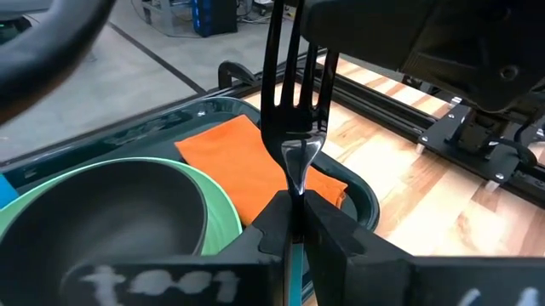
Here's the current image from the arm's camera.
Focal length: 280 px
> Camera-to-fork at <293, 127> range?
Options: 167 millimetres | 101 millimetres | 458 millimetres | 276 millimetres
101 millimetres
> Could you work out the distance between the fork at <293, 127> and the surface at <532, 137>?
Options: 1109 millimetres | 261 millimetres | 538 millimetres
538 millimetres
> Depth estimate for the surface at <355, 208>, please.
Options: 343 millimetres | 692 millimetres
343 millimetres
> From this vantage point, how far off is the surface at <228, 169>?
Options: 585 millimetres | 375 millimetres | 240 millimetres
375 millimetres
